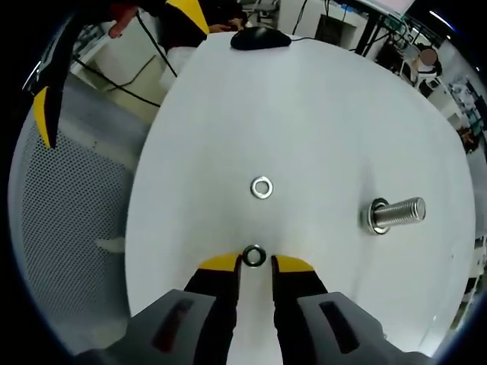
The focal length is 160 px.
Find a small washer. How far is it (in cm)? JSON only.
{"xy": [254, 256], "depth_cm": 12.4}
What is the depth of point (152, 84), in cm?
103.1
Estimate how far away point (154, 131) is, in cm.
16.0
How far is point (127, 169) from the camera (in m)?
0.150
